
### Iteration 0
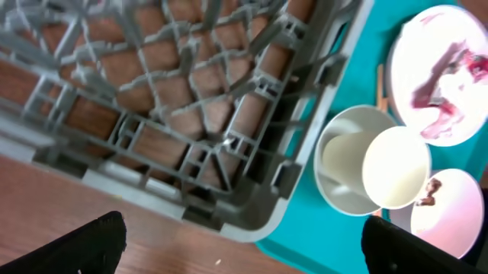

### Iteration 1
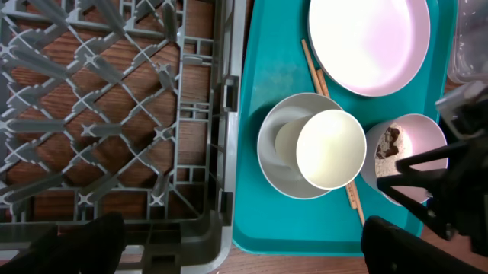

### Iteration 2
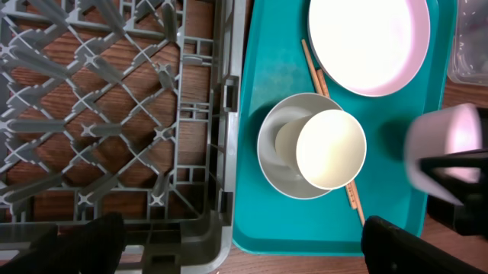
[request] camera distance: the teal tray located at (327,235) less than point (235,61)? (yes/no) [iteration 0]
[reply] No.
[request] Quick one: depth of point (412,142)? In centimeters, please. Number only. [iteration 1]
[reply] 34.3

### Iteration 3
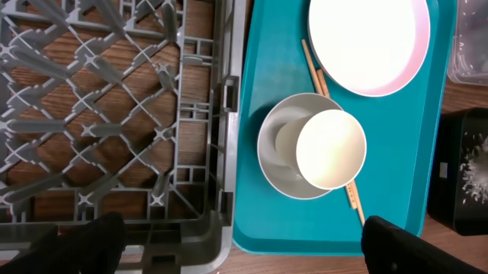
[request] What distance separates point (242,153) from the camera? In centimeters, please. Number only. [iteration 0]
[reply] 26.7
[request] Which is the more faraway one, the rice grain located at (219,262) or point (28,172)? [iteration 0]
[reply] rice grain located at (219,262)
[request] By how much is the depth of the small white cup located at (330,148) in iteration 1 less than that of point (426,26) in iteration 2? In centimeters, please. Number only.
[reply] 10.1
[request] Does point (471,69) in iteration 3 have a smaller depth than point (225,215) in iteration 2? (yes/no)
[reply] No.
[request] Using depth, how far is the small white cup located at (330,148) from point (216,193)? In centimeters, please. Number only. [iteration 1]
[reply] 11.8
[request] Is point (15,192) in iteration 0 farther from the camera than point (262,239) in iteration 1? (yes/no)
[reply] No.
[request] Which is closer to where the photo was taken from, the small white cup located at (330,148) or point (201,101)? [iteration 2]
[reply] small white cup located at (330,148)
